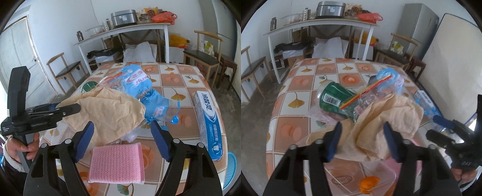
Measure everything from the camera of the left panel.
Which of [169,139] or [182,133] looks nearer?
[169,139]

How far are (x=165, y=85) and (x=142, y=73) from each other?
0.468ft

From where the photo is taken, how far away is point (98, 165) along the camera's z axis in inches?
5.39

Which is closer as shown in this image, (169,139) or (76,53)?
(169,139)

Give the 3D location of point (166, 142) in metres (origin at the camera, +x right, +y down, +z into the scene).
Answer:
(0.039, 0.038, 0.071)

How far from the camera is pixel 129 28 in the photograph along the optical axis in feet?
2.144

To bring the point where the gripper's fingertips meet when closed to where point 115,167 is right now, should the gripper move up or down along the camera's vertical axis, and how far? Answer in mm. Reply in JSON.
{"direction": "down", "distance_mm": 81}

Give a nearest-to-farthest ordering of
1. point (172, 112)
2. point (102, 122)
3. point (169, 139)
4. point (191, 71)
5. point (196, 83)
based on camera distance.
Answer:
point (169, 139), point (102, 122), point (172, 112), point (196, 83), point (191, 71)

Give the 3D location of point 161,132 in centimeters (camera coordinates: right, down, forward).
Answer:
(3.8, 3.3, 8.4)

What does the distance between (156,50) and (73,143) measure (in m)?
1.452

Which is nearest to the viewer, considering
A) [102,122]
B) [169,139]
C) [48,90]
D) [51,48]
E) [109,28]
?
[169,139]

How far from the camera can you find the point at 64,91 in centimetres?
143.3

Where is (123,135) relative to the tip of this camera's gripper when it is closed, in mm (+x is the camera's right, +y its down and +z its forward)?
(0, 27, 29)

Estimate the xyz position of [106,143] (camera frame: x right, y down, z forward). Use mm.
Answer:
(-33, 85, 166)

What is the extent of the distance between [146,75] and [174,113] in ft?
0.402

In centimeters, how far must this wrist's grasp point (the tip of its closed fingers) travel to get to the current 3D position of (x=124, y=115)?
3.0

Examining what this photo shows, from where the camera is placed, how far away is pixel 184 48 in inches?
44.46

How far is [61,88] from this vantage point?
1.325m

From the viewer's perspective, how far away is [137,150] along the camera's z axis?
154mm

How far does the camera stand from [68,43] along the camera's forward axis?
129.9cm

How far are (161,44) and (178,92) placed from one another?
1.532 metres

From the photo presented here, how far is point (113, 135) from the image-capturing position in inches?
6.40

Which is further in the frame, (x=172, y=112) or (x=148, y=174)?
(x=172, y=112)

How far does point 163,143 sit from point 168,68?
0.405m

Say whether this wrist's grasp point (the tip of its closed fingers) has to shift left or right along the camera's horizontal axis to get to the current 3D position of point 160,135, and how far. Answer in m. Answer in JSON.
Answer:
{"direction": "right", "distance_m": 0.036}

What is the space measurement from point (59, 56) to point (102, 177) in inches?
69.88

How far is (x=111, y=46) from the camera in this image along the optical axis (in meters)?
1.565
